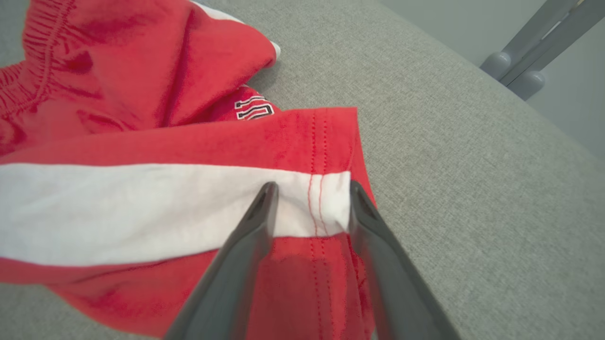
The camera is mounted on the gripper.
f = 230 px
- depth reading for the point at (306, 50): 18 cm.
- depth reading for the point at (378, 116): 16 cm.
- depth reading for the point at (508, 162): 15 cm.
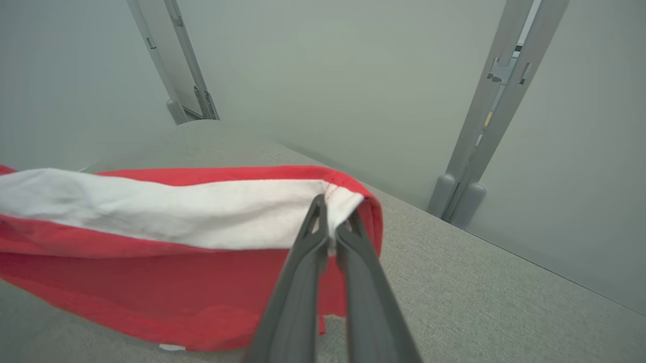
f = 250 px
- depth reading for the point at (337, 76): 60 cm.
- depth reading for the point at (417, 306): 25 cm.
- depth reading for the point at (404, 36): 46 cm.
